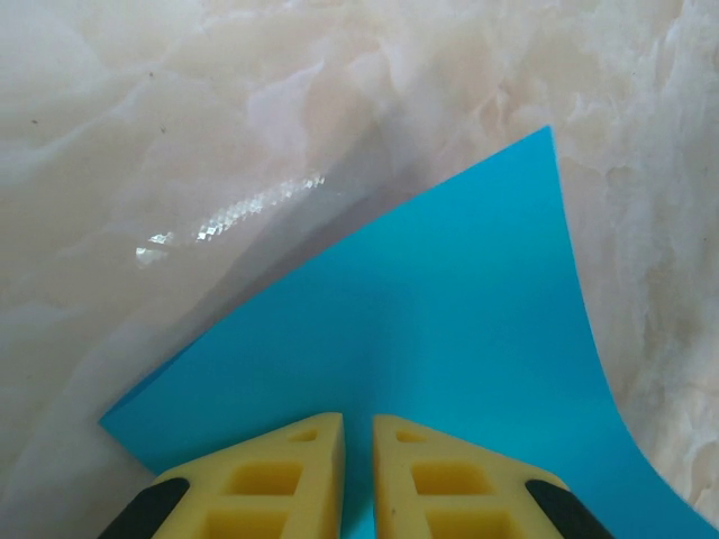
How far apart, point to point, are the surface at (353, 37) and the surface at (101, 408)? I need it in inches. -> ~3 inches
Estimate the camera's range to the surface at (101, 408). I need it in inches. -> ~3 inches
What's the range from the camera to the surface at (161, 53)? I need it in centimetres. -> ~7 centimetres
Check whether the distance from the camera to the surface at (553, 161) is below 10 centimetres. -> no
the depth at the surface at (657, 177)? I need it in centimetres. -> ~18 centimetres
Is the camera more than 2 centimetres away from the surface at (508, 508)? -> yes
